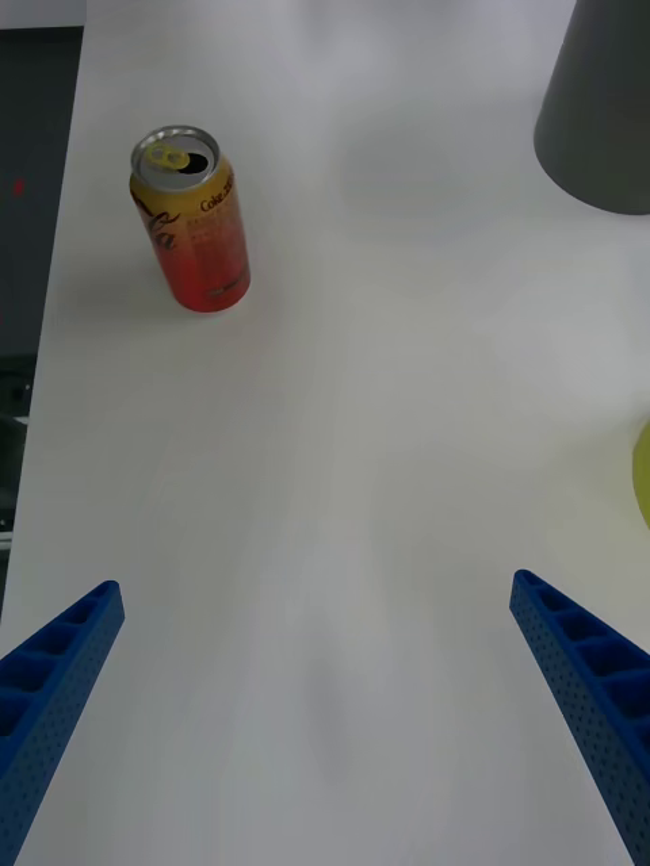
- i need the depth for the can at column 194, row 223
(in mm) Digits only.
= 330
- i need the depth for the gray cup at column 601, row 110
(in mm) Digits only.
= 408
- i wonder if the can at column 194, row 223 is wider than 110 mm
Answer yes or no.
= No.
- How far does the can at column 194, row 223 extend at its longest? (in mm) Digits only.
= 130
